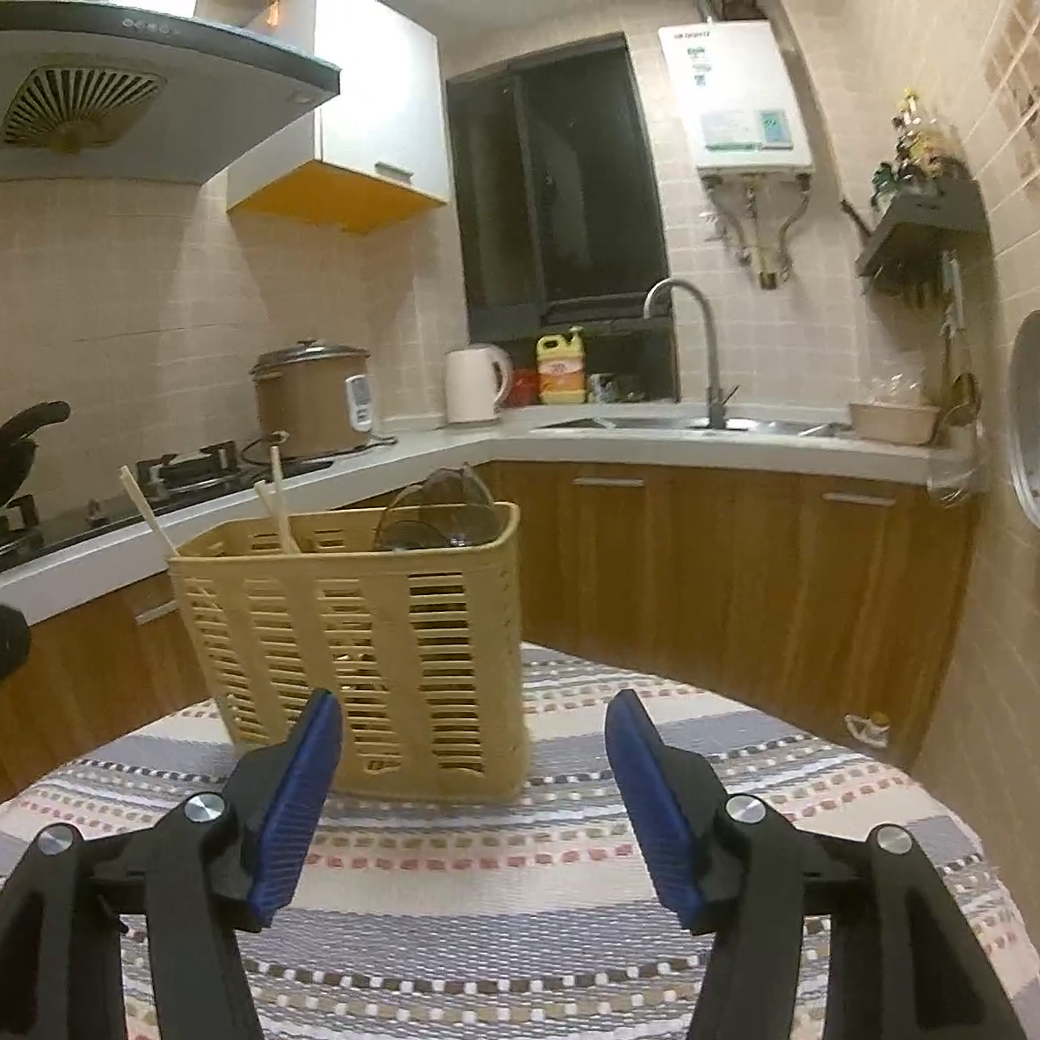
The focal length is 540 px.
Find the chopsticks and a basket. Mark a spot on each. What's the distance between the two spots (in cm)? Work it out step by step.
Chopsticks: at (278, 503), depth ≈ 30.7 cm
Basket: at (358, 651), depth ≈ 25.2 cm
Difference across the image ≈ 10.1 cm
Depth difference = 30.7 − 25.2 = 5.5 cm
Distance = √(difference across the image² + depth difference²) = √(10.1² + 5.5²) = 11.5 cm
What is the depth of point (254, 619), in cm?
25.7
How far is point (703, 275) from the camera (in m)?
1.282
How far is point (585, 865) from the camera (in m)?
0.230
